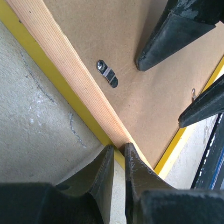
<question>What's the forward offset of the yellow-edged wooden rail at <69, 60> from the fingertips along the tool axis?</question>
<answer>1.0 cm.</answer>
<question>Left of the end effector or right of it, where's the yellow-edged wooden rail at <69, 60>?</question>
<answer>Left.</answer>
